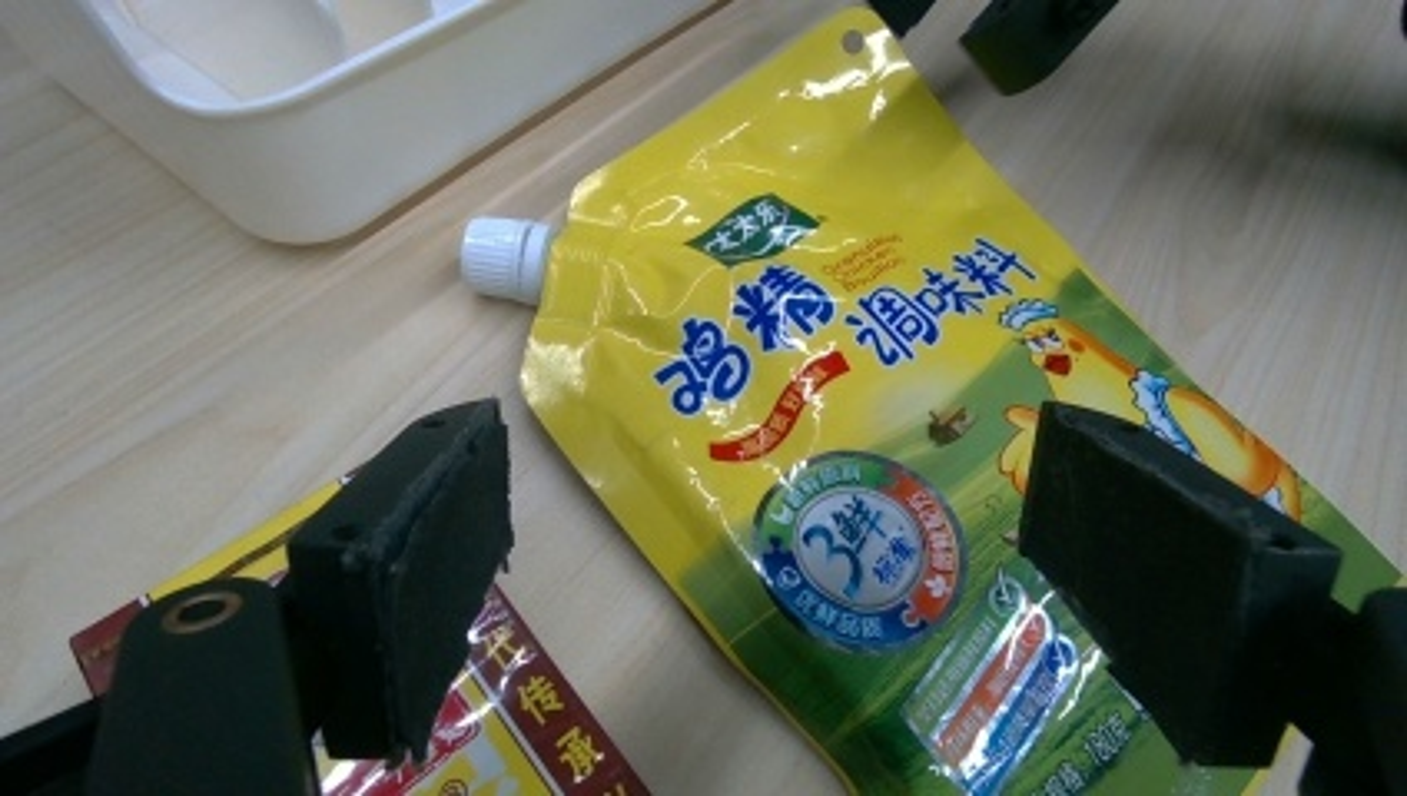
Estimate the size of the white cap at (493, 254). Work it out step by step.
Physical span ≈ 2.0 cm
Opposite edges: (461, 248), (542, 265)
Span in the image = √((542 - 461)² + (265 - 248)²) = 83 px
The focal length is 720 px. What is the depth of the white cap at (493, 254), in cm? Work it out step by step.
Depth = focal length × physical span / span in the image = 720 × 2.0 / 83 = 17.3 cm
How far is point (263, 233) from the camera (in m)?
0.18
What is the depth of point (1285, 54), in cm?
29.7
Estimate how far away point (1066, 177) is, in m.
0.24
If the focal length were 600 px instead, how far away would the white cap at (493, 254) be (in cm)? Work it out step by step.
Depth = focal length × physical span / span in the image = 600 × 2.0 / 83 = 14.5 cm
